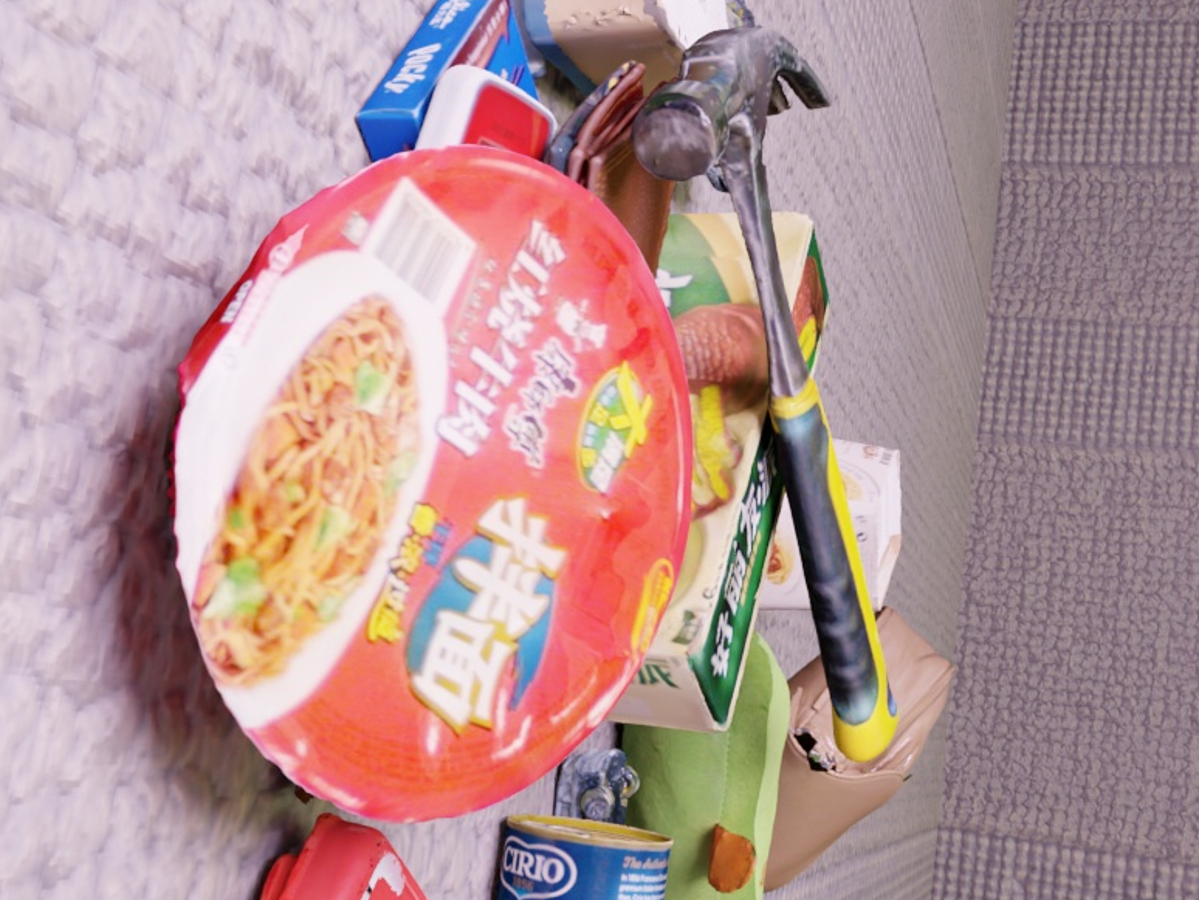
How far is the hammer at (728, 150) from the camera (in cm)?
57.2
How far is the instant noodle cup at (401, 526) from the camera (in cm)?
42.4
